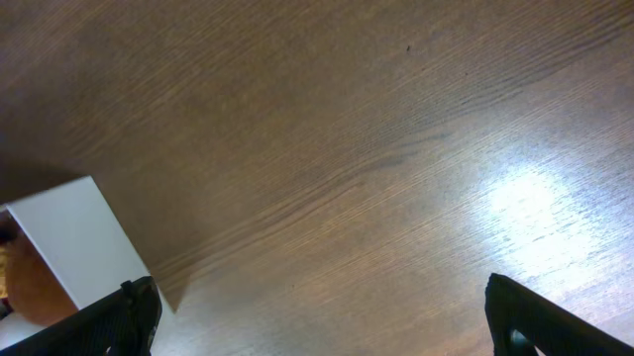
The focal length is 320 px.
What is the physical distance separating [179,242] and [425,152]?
283 mm

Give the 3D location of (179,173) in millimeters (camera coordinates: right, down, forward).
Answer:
(-142, -3, 339)

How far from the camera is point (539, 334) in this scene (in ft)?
0.237

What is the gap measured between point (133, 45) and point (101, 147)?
0.365 feet

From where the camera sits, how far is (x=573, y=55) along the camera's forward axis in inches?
11.49

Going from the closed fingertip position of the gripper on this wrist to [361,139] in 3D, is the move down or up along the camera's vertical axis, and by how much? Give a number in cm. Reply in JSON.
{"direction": "up", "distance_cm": 7.2}

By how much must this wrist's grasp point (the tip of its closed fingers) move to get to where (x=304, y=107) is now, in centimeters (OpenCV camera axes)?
(-0.9, -10.3, 22.0)

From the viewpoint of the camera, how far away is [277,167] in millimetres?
332

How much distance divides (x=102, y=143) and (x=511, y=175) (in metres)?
0.423

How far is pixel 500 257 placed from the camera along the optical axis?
1.139 feet

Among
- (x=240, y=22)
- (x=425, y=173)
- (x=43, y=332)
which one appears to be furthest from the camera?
(x=425, y=173)

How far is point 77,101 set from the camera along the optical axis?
0.323 m

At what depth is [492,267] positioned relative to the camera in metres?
0.351

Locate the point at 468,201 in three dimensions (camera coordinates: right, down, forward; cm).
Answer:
(16.0, 2.5, 33.2)

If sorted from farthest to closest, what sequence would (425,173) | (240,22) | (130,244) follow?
(130,244) → (425,173) → (240,22)

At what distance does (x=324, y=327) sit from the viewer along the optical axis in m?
0.381

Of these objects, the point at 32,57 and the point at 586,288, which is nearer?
the point at 32,57

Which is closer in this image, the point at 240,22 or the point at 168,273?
the point at 240,22

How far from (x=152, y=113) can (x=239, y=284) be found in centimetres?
20.9

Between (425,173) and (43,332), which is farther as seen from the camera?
(425,173)

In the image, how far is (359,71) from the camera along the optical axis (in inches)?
11.98

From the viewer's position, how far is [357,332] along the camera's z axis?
38.1 cm

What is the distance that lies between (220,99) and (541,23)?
0.305 metres

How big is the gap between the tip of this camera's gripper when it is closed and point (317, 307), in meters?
0.302

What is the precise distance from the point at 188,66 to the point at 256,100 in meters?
0.072

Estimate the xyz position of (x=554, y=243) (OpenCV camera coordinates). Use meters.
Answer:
(0.257, 0.072, 0.340)

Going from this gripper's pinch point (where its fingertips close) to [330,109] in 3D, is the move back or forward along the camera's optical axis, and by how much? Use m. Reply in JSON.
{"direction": "forward", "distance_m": 0.220}
